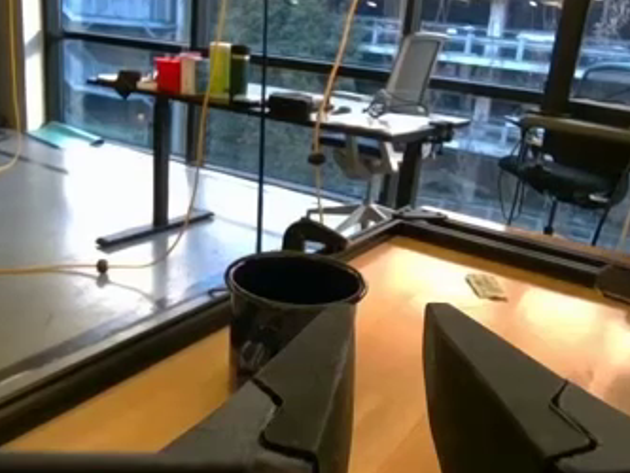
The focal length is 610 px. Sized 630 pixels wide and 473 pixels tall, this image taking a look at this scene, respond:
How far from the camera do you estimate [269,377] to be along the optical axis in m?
0.076

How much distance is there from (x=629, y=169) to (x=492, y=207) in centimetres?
221.3

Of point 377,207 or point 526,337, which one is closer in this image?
point 526,337

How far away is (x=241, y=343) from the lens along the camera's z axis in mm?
420

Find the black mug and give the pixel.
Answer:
(292, 305)

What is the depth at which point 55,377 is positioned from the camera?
1.351 feet

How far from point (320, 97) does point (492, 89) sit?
3.796 feet

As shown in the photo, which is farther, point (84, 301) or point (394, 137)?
point (84, 301)

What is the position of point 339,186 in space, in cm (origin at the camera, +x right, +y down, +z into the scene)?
(13.5, -27.5, 335.3)

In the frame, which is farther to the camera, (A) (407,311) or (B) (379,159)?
(B) (379,159)

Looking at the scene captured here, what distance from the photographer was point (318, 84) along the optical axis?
3466 mm

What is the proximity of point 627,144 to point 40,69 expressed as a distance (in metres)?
4.044

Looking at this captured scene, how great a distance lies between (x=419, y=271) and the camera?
72.7cm

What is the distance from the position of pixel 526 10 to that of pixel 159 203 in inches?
79.86

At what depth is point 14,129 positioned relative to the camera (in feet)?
13.742

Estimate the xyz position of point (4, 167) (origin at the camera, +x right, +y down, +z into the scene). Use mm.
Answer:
(-1948, -435, 3841)

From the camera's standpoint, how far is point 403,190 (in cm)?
249.7

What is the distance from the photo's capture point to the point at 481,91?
3.118 m
